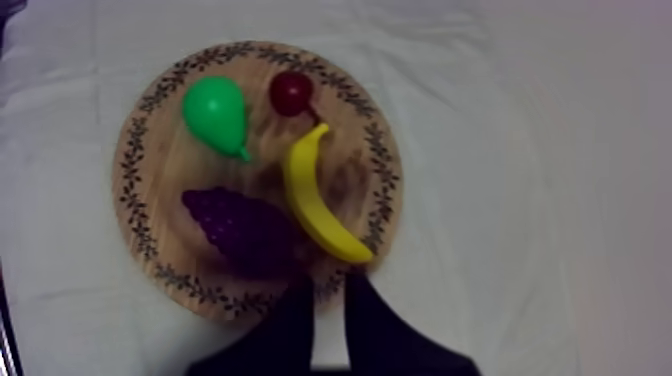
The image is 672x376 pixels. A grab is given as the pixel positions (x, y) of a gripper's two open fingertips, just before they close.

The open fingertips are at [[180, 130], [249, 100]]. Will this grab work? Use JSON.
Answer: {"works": true}

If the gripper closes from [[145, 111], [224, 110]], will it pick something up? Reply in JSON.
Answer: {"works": false, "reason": "finger_hits_object"}

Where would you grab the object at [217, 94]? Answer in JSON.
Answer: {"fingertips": [[175, 129], [255, 116]]}

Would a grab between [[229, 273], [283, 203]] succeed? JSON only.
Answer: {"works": true}

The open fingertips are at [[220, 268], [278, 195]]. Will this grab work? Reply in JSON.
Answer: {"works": true}

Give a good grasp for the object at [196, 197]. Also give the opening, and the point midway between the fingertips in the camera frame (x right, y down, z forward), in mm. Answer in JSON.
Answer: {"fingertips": [[209, 256], [267, 190]], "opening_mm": 85, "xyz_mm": [-102, 32, 355]}

